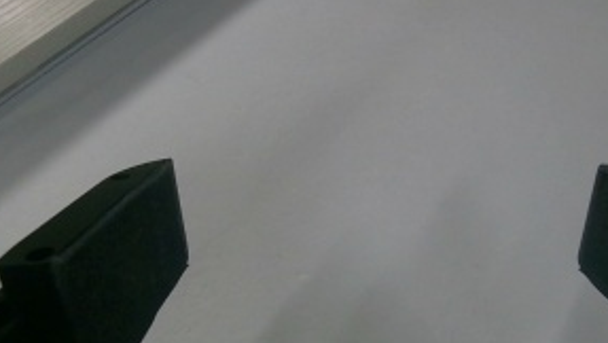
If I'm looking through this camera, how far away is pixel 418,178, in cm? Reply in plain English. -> Pixel 418,178 is at a depth of 15.7 centimeters.
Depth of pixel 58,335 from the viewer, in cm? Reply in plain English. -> Pixel 58,335 lies at roughly 6.8 centimeters from the camera.
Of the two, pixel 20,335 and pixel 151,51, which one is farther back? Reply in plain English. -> From the camera's viewpoint, the farther of pixel 20,335 and pixel 151,51 is pixel 151,51.
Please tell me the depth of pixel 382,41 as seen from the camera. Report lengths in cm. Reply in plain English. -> From the viewpoint of this photo, pixel 382,41 is 19.6 centimeters away.
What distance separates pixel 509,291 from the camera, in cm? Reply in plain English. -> The z-distance from the camera to pixel 509,291 is 13.2 centimeters.
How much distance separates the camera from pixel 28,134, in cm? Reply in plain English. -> Pixel 28,134 is at a depth of 19.1 centimeters.
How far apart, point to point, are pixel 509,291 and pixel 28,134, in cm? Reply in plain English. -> The direct distance between pixel 509,291 and pixel 28,134 works out to 18.5 centimeters.
